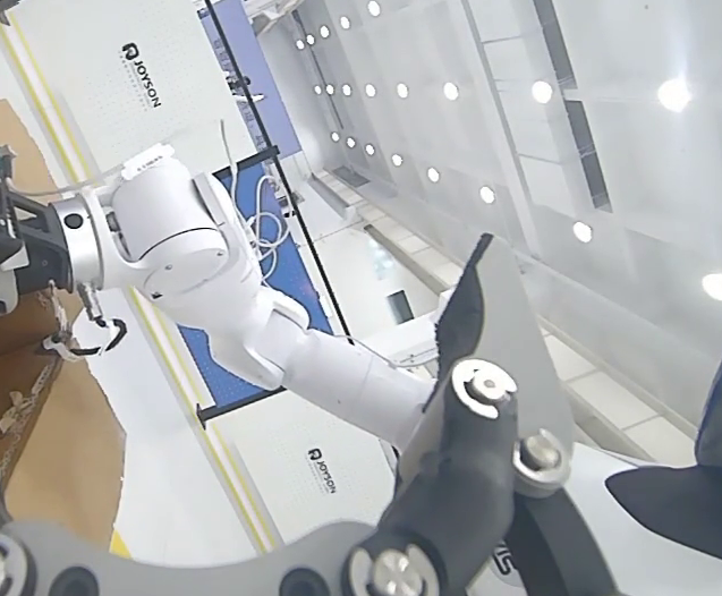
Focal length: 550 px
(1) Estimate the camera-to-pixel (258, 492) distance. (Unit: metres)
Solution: approximately 4.02 metres
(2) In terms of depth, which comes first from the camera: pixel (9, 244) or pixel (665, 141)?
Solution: pixel (9, 244)
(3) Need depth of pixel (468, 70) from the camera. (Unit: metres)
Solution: approximately 6.32 metres
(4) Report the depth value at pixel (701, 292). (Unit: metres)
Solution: approximately 5.70 metres
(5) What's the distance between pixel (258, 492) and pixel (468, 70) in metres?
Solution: approximately 4.94 metres
